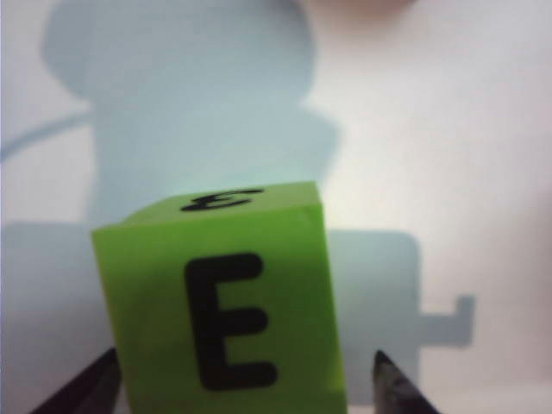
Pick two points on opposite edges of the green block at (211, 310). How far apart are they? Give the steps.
Actual span ≈ 4.8 cm
Opposite edges: (112, 323), (332, 296)
Apparent span = √((332 - 112)² + (323 - 296)²) = 222 px
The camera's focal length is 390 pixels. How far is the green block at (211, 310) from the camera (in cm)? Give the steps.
Distance from the camera = focal length · actual span / apparent span = 390 · 4.8 / 222 = 8.4 cm
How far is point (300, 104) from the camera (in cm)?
12.5
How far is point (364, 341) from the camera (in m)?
0.137
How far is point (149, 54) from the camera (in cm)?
12.4
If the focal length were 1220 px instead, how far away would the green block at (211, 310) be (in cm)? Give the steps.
Distance from the camera = focal length · actual span / apparent span = 1220 · 4.8 / 222 = 26.4 cm
